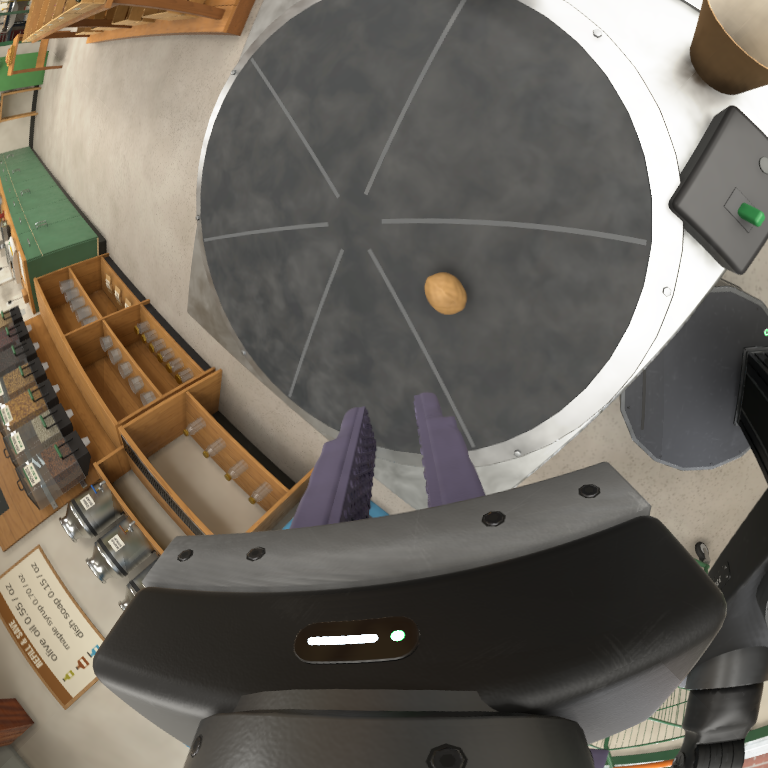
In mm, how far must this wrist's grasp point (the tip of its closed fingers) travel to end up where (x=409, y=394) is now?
182

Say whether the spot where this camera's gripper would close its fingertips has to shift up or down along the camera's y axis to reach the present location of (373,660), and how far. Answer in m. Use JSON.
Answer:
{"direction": "down", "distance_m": 0.018}

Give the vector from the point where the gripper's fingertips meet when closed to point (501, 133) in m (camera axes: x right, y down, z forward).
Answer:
(0.083, -0.208, 0.027)

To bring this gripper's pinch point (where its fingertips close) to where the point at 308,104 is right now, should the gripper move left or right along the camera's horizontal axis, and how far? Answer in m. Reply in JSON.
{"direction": "left", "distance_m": 0.079}

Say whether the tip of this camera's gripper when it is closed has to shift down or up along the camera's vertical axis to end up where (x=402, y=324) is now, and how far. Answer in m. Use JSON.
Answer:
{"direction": "up", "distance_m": 0.075}

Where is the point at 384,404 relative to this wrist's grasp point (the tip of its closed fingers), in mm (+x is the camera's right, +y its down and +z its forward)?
(-5, 3, 204)

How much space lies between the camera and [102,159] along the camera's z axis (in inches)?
81.90

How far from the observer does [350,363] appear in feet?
1.267

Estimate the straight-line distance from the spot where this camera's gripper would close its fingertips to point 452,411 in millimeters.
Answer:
175

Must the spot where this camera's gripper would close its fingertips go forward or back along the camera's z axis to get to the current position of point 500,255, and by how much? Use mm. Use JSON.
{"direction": "forward", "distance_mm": 75}

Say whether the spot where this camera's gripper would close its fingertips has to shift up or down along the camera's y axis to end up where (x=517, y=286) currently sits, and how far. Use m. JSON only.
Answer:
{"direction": "up", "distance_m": 0.097}

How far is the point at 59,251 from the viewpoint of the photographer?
83.09 inches

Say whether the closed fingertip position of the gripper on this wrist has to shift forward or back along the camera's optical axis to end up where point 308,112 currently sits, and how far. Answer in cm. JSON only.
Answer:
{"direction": "forward", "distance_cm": 8.7}

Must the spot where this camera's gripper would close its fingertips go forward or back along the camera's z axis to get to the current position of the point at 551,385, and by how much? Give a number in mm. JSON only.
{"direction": "forward", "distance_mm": 100}

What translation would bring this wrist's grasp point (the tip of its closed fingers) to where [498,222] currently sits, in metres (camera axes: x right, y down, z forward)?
(0.083, -0.144, 0.063)

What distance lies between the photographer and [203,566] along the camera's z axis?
0.215 feet

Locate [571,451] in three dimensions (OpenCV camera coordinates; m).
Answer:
(0.756, 0.272, 1.288)

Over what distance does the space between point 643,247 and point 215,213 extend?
46.4 cm

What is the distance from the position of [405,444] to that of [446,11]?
1.426 ft

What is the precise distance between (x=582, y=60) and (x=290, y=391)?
474 mm
